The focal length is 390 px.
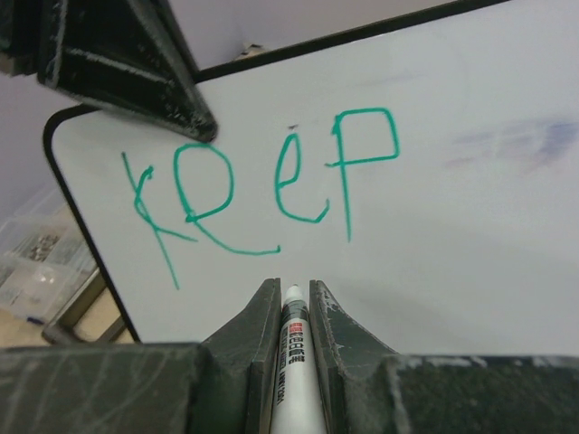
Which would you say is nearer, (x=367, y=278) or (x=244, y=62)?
(x=244, y=62)

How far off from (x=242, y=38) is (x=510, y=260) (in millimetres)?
797

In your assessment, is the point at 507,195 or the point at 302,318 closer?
the point at 302,318

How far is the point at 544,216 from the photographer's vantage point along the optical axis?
213 millimetres

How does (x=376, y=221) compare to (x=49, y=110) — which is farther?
(x=49, y=110)

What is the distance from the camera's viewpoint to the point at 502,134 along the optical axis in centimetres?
20.3

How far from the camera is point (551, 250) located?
0.219 meters

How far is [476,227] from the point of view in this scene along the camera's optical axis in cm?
22.3

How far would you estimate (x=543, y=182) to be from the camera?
0.680 feet

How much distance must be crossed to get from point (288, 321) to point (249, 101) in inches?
5.62

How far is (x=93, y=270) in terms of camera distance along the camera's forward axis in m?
0.518

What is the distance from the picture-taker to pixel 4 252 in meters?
0.581

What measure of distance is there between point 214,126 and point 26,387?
19.6 cm

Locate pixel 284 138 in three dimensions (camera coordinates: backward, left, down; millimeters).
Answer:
(-223, 3, -44)

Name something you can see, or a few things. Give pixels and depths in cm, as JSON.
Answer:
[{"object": "white marker", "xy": [292, 363], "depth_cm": 9.1}, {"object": "board", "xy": [499, 263], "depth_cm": 22.8}]

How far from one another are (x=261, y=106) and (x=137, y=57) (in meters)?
0.066

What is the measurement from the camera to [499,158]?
207 millimetres

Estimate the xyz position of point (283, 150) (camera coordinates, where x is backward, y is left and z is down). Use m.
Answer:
(-0.226, 0.003, -0.038)
